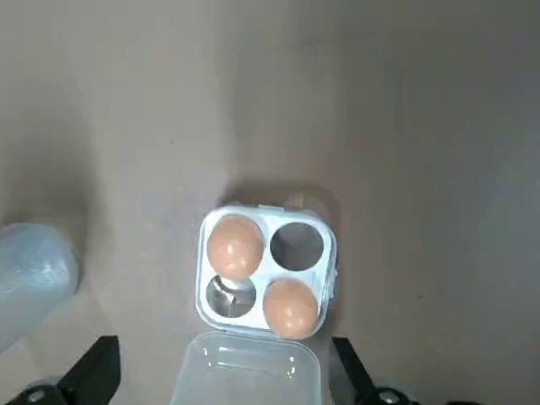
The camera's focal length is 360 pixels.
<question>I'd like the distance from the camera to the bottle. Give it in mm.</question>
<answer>252 millimeters.</answer>
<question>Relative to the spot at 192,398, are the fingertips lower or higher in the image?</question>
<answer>Higher.</answer>
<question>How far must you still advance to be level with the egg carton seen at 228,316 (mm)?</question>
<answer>128 millimeters.</answer>
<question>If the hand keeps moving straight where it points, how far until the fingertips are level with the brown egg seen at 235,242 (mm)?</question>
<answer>96 millimeters.</answer>
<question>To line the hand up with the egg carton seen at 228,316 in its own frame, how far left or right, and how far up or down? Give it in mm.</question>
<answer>Left by 7 millimeters, then down by 38 millimeters.</answer>
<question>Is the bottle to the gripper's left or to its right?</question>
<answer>Left.</answer>
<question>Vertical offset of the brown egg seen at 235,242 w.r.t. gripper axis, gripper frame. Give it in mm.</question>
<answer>Up by 28 millimeters.</answer>
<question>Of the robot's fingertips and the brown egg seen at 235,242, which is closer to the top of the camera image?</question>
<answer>The brown egg seen at 235,242.</answer>
